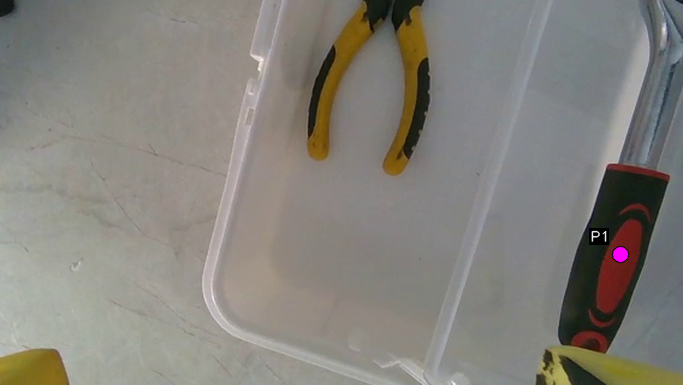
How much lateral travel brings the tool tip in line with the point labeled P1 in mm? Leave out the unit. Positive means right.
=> +104
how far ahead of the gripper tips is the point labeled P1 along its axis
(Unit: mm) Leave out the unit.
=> 60
